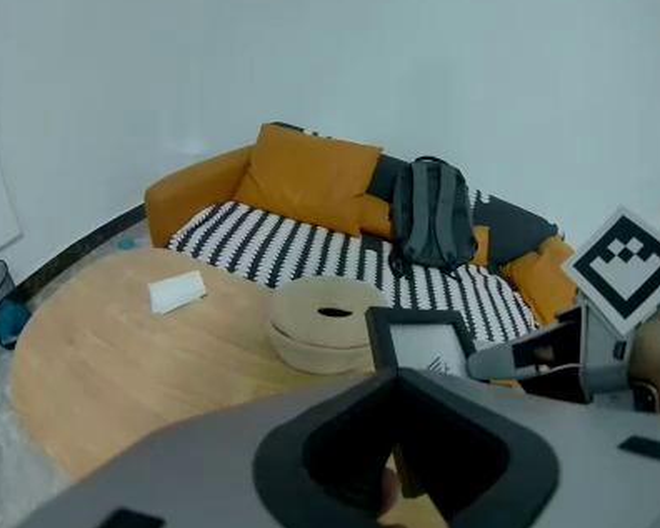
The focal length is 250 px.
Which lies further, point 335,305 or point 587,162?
point 587,162

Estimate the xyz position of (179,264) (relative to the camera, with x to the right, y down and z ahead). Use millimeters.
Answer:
(-378, 4, 612)

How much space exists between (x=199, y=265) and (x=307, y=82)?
918 millimetres

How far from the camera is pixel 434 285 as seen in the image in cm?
83.6

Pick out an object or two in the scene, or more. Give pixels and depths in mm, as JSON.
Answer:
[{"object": "grey backpack", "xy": [434, 217], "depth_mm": 910}, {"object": "orange sofa", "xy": [309, 175], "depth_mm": 970}]

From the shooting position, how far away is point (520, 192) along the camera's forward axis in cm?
93.8

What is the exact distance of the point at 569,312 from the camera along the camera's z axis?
115 mm

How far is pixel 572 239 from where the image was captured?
0.944m

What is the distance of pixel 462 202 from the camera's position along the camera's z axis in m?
0.919

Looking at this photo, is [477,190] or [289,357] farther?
[477,190]

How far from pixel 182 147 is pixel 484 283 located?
175.1 centimetres

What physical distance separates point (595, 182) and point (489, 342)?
1.031m

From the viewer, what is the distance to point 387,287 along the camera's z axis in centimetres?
80.1

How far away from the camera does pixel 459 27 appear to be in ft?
2.206

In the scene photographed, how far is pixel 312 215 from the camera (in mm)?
975

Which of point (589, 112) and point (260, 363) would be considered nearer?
point (260, 363)

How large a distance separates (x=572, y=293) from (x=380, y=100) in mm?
1148

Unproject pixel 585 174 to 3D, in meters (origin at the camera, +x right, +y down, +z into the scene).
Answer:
(1.207, -0.430, 0.764)
